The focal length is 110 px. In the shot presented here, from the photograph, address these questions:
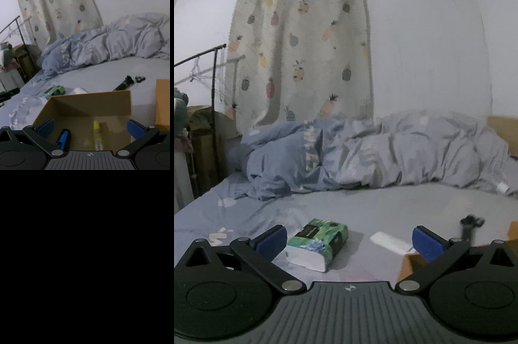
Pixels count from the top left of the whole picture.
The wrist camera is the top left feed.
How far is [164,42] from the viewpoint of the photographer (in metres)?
0.686

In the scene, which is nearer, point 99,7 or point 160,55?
point 160,55

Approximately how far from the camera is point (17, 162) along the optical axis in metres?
0.041

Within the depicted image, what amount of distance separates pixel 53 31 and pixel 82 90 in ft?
3.744

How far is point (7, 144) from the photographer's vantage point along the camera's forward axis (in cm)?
5.3

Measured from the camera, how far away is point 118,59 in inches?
32.15

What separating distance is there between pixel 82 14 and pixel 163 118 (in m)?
1.319

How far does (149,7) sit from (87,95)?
1.278m

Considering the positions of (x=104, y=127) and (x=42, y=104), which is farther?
(x=42, y=104)

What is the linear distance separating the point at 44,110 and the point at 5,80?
3.575 feet

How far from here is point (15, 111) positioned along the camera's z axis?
62.0cm

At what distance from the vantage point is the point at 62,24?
127.0 cm

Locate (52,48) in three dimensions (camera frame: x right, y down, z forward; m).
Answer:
(-0.381, -0.426, 1.233)

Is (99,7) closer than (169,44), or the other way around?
(169,44)

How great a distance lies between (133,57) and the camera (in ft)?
2.579

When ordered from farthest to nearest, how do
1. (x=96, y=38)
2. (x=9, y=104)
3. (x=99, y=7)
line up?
(x=99, y=7) > (x=96, y=38) > (x=9, y=104)

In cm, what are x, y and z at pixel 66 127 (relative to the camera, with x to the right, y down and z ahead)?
(-7.1, 15.4, 39.5)

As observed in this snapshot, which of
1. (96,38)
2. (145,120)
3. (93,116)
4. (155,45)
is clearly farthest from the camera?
(96,38)

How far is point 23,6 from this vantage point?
3.931 ft

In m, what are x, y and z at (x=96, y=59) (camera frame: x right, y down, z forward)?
(0.083, -0.197, 0.837)

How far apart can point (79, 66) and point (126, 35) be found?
0.457 m

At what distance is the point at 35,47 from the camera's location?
59.72 inches

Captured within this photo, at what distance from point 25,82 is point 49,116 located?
4.205 feet
